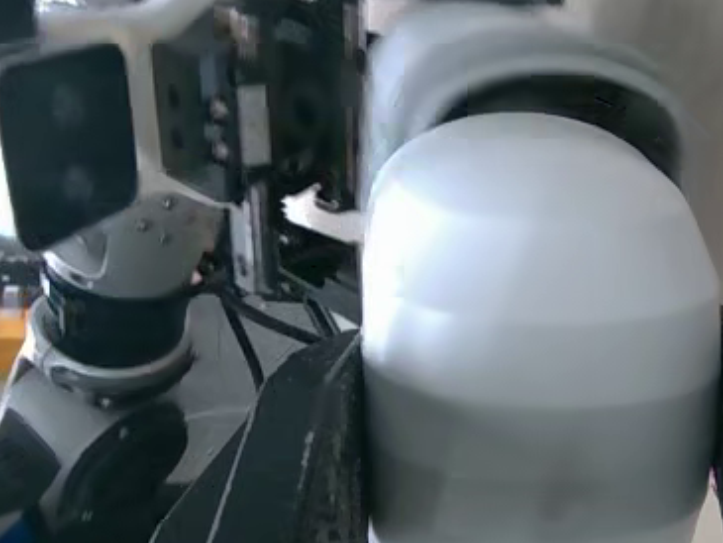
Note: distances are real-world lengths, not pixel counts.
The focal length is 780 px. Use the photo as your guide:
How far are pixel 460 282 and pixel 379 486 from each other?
0.025 meters

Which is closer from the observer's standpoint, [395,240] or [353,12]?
[395,240]

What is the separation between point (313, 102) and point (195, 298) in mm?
178

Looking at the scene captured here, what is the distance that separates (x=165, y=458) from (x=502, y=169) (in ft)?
1.066

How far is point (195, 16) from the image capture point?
0.196 m

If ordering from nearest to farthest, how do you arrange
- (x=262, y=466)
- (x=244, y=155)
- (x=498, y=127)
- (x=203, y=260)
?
(x=262, y=466) → (x=498, y=127) → (x=244, y=155) → (x=203, y=260)

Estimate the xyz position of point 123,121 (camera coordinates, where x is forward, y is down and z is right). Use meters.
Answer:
(0.189, -0.035, -0.055)

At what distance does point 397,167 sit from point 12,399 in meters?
0.326

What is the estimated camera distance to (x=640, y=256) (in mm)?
77

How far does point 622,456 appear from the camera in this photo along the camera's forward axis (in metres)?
0.076

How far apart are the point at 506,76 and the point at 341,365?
0.055 m

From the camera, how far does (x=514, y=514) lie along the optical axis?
0.079 meters

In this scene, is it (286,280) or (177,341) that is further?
(177,341)

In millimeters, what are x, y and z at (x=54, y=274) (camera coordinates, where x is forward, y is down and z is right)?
(329, 1, -121)

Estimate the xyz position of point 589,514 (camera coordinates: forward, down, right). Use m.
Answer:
(0.078, 0.025, 0.023)

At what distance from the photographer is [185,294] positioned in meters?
0.350

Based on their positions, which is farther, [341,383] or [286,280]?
[286,280]

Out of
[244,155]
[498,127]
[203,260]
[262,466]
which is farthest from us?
[203,260]

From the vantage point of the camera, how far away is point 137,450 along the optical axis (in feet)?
1.205

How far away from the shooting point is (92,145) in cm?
18.1

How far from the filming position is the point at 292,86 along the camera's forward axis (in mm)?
197

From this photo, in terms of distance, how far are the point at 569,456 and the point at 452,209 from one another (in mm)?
28

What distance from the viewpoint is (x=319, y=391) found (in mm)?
78
